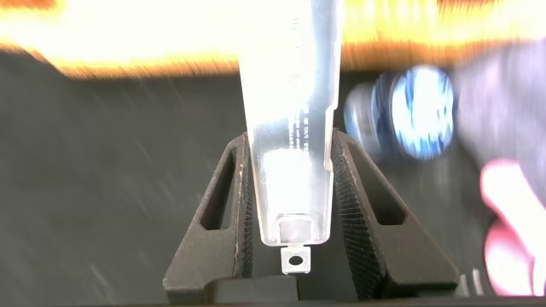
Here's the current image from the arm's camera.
range to point (260,169): 4.6 in
range to point (462,129): 9.6 in
range to point (360,249): 3.3 in
range to point (389,101): 7.1 in
range to point (56,125): 9.4 in
range to point (421,118): 6.8 in
distance camera to point (485,73): 9.0 in
